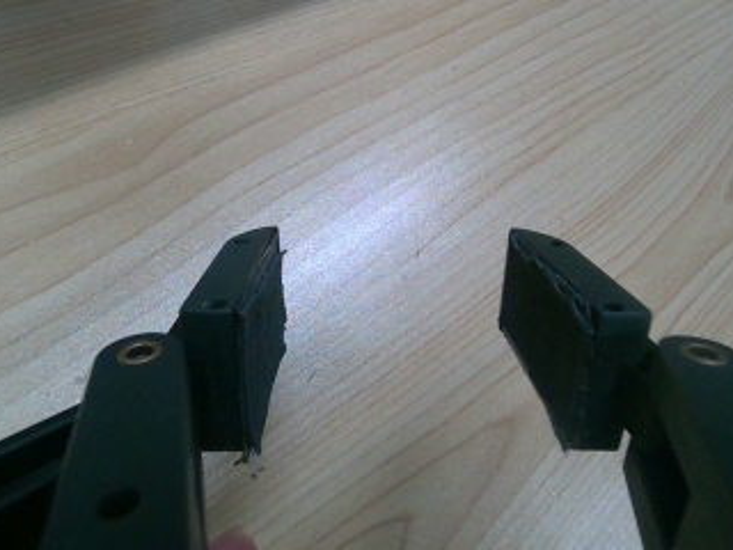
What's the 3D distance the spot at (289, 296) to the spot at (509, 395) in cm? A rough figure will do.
7cm
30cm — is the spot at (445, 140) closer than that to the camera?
Yes
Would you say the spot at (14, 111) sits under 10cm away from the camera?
No
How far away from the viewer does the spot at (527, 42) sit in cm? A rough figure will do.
21cm
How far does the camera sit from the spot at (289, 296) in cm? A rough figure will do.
14cm
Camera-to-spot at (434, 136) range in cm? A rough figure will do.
17cm
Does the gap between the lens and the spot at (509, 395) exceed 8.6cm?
Yes
